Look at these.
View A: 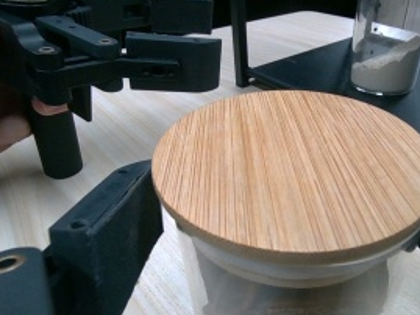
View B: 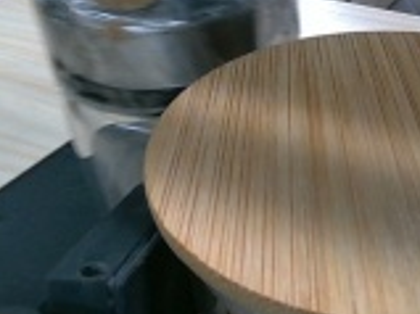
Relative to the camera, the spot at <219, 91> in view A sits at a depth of 33.3 centimetres.
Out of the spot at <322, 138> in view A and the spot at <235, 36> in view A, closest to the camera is the spot at <322, 138> in view A.
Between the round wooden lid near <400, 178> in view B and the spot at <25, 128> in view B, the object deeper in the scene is the spot at <25, 128> in view B.
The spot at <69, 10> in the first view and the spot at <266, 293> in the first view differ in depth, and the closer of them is the spot at <266, 293> in the first view.
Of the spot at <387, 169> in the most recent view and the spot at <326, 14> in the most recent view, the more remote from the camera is the spot at <326, 14> in the most recent view.
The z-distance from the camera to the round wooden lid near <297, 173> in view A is 7.2 centimetres.
